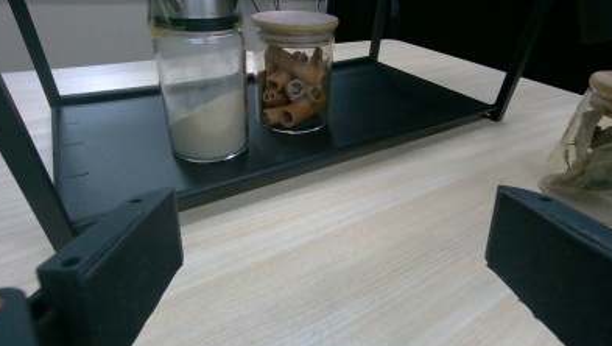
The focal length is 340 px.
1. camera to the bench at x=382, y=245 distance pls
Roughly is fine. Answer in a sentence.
In this image, the depth of the bench at x=382, y=245 is roughly 8 inches.
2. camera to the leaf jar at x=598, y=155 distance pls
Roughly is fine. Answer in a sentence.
In this image, the depth of the leaf jar at x=598, y=155 is roughly 8 inches.
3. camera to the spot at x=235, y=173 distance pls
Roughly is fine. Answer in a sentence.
In this image, the depth of the spot at x=235, y=173 is roughly 10 inches.
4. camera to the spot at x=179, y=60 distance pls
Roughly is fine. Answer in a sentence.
In this image, the depth of the spot at x=179, y=60 is roughly 8 inches.
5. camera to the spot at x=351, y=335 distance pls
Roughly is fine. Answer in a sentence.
In this image, the depth of the spot at x=351, y=335 is roughly 6 inches.
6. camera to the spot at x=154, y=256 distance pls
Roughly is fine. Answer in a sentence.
In this image, the depth of the spot at x=154, y=256 is roughly 3 inches.
